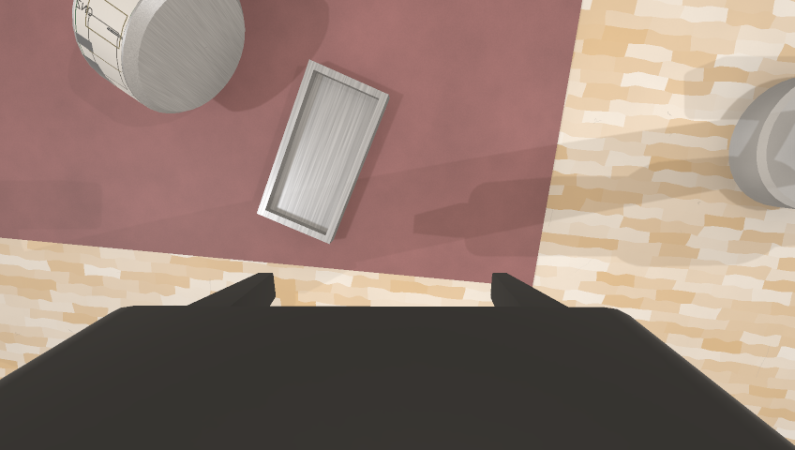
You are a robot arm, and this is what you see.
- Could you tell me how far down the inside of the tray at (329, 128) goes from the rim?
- 8 millimeters
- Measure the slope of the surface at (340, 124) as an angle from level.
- 0°
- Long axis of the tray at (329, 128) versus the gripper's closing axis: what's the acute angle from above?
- 67°
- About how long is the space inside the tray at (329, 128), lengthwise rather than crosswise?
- 104 millimeters
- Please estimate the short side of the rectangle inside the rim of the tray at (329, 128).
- 48 millimeters
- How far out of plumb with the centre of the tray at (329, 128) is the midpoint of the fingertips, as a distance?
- 80 millimeters
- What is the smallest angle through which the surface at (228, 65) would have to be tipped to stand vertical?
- 0°
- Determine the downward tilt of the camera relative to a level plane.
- 79°
